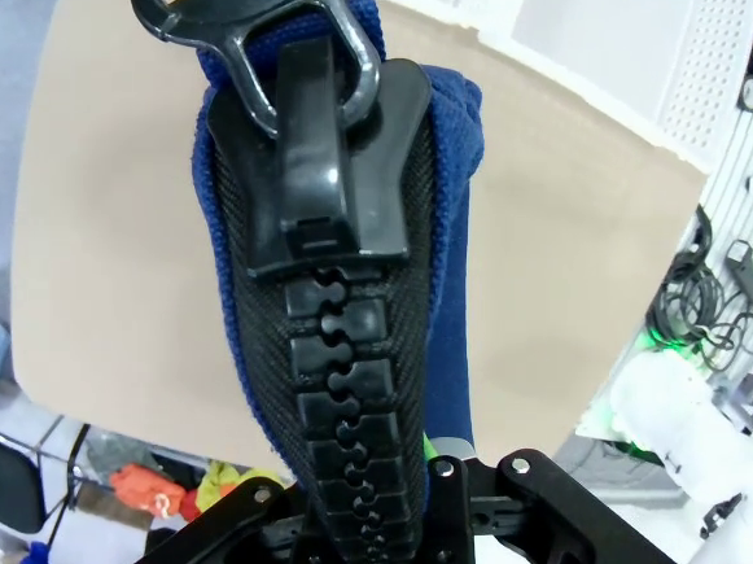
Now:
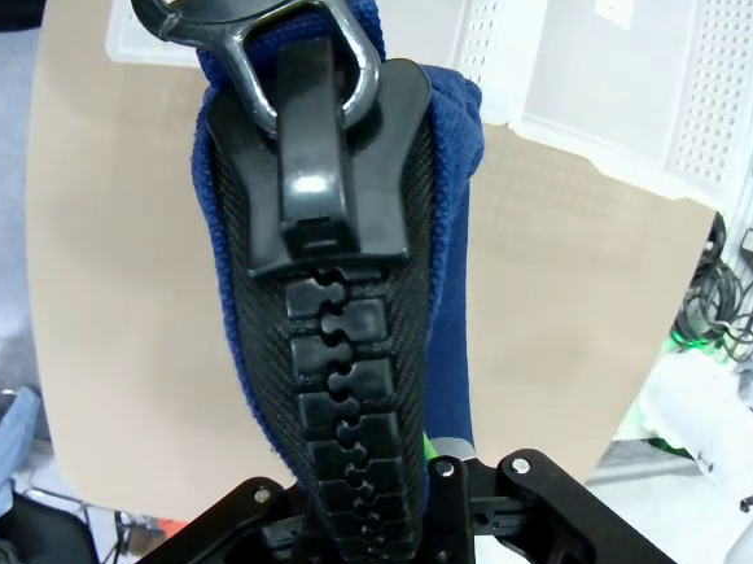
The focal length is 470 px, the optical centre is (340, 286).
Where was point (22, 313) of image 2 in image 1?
[5, 250]
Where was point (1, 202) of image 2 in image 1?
[3, 133]
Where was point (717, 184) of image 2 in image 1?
[702, 150]
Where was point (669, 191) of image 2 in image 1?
[654, 139]
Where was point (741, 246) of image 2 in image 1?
[727, 256]
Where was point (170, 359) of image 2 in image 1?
[143, 245]
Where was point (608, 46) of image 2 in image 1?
[606, 9]
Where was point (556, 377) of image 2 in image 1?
[528, 333]
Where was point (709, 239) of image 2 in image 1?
[694, 240]
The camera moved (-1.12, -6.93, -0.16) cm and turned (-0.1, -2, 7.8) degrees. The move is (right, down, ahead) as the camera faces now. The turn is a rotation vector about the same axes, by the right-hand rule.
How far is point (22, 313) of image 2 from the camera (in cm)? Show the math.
Same point in image 1: (5, 250)
Lens distortion: too large to triangulate
Depth ≈ 127.8 cm
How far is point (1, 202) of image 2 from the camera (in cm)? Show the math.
Same point in image 1: (3, 133)
Lens distortion: too large to triangulate
Depth ≈ 112.6 cm
